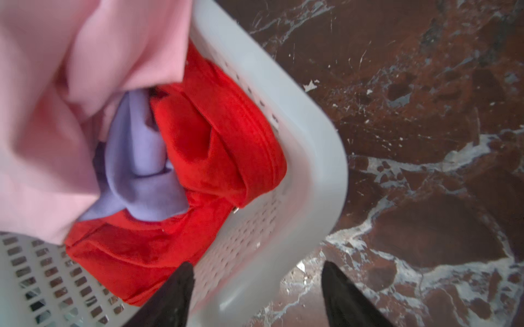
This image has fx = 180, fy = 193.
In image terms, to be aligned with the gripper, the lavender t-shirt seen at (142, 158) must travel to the right.
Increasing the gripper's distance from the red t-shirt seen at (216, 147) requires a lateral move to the right.
